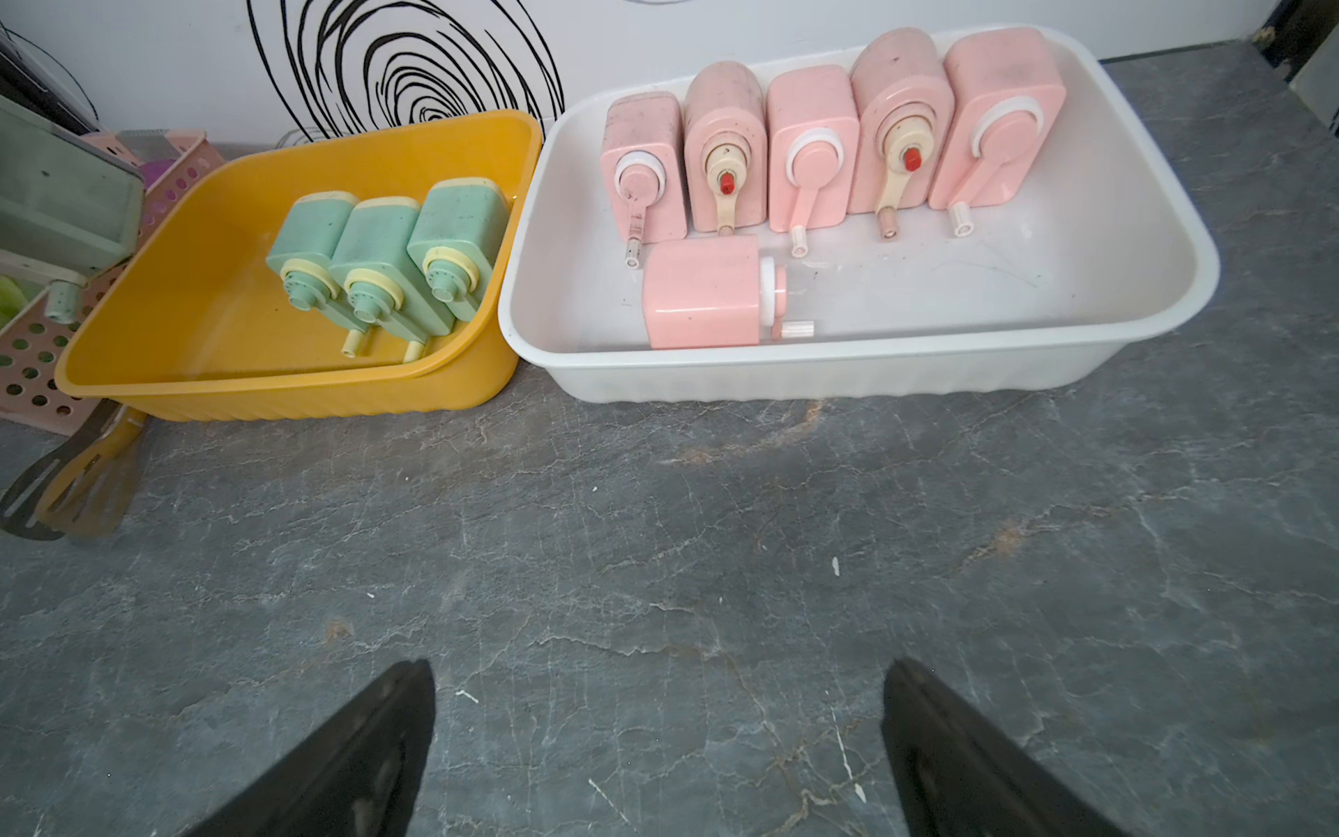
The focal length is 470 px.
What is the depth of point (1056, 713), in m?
0.201
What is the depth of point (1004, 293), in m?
0.296
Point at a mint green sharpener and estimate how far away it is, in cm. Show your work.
Pixel: (462, 219)
Edge pixels: (435, 297), (481, 178)
Apparent size = √((481 - 435)² + (297 - 178)²) = 128 px
Physical size ≈ 8.6 cm
Depth = focal length × physical size / apparent size = 470 × 8.6 / 128 = 31.6 cm
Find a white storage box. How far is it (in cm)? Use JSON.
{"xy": [1085, 266], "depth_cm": 27.5}
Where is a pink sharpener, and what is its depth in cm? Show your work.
Pixel: (644, 123)
Edge pixels: (605, 182), (682, 178)
Apparent size = √((682 - 605)² + (182 - 178)²) = 77 px
Physical size ≈ 5.4 cm
Depth = focal length × physical size / apparent size = 470 × 5.4 / 77 = 33.0 cm
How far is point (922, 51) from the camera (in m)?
0.282
